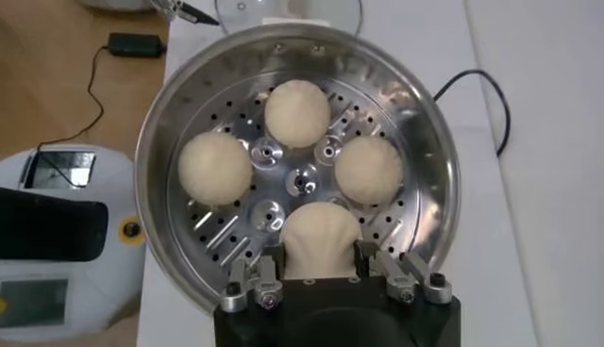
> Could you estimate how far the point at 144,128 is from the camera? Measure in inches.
10.8
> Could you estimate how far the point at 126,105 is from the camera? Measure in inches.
50.7
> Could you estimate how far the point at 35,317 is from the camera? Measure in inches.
32.4
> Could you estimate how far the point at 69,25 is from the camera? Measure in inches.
53.6
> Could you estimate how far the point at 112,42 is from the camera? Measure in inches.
52.1
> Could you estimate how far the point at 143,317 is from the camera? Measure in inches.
16.4
